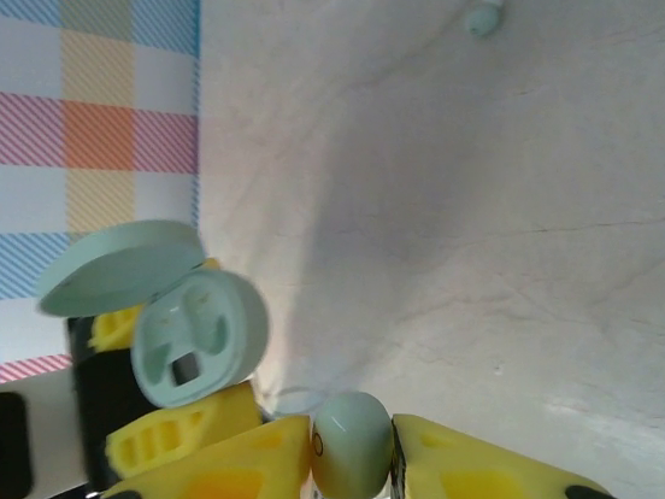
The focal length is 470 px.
Operator: Depth estimate for point [287, 482], please. In cm, please. Round it.
Robot: 6
Operator: how far away is point [607, 58] from the camera in this shot
In cm, please. Round it.
Robot: 23
Operator: Give me the depth of point [163, 398]. In cm, please. Round it.
Robot: 16
